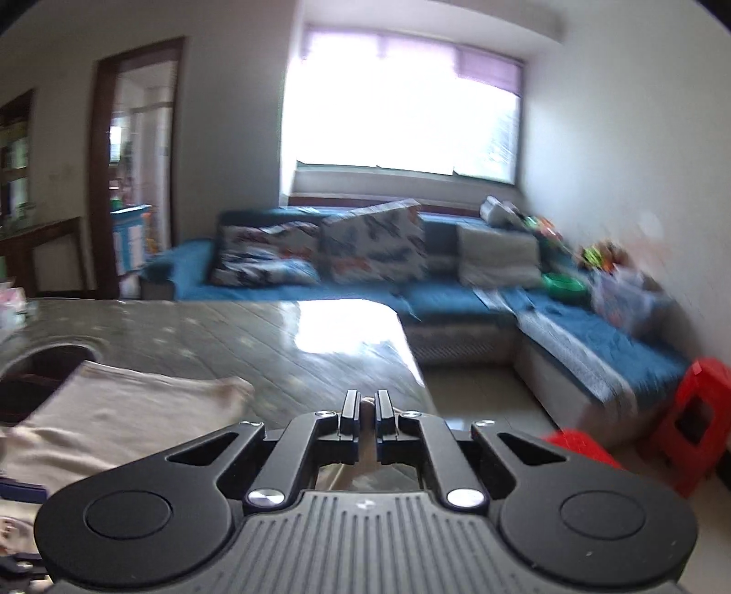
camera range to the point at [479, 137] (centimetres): 264.0
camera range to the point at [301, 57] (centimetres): 218.7
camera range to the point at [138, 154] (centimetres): 319.1
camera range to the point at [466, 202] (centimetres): 275.4
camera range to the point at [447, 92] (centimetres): 244.9
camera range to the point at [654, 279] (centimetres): 135.7
